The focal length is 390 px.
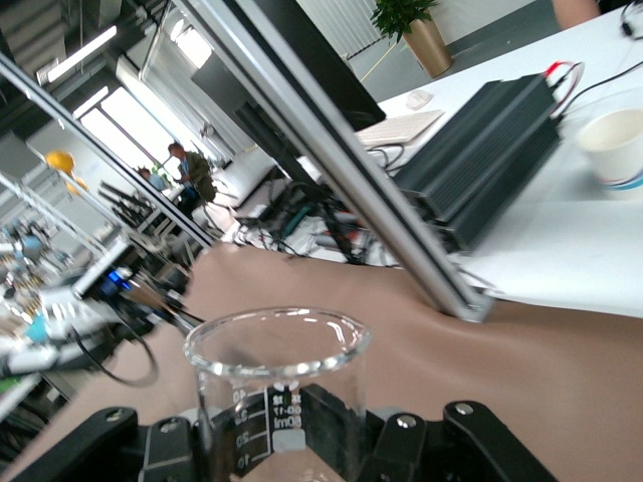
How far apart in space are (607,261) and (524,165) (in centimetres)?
20.3

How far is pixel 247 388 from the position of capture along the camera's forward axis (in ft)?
0.323

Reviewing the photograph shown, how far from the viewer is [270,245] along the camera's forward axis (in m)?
1.068

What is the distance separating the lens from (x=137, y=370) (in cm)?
107.3

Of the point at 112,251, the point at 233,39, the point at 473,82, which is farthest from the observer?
the point at 473,82

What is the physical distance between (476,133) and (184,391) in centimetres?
73.3

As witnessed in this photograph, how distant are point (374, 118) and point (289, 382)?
732 mm

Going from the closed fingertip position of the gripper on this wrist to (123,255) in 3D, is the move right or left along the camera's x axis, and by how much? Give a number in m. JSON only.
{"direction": "left", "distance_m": 0.235}

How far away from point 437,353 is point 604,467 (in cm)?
18.7

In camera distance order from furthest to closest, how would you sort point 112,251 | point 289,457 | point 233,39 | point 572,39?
point 572,39, point 112,251, point 233,39, point 289,457

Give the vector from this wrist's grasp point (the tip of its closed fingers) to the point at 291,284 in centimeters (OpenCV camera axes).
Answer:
(-5.7, 2.9, 66.0)

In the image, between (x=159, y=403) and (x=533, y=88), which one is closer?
(x=533, y=88)

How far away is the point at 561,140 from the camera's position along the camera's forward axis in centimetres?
59.4

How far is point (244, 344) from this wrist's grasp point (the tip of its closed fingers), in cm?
4.4

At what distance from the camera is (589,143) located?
43.1cm

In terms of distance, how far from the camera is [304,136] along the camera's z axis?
0.347 m

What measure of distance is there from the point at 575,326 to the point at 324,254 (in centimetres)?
52.4

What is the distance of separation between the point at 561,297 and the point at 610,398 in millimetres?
125

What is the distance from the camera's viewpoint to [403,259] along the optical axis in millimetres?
425

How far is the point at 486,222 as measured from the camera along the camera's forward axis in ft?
1.818

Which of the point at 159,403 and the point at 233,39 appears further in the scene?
the point at 159,403

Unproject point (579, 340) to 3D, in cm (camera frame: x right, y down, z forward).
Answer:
(23.9, 9.2, 36.1)

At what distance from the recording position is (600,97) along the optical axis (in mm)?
605

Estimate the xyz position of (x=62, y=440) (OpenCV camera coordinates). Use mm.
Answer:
(-61, 46, 90)

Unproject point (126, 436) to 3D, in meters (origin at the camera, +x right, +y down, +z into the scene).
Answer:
(-0.050, 0.049, 0.098)

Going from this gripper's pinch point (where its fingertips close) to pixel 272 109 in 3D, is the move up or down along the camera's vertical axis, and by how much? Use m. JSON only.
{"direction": "up", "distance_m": 0.176}

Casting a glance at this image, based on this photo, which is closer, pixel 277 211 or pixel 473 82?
pixel 473 82
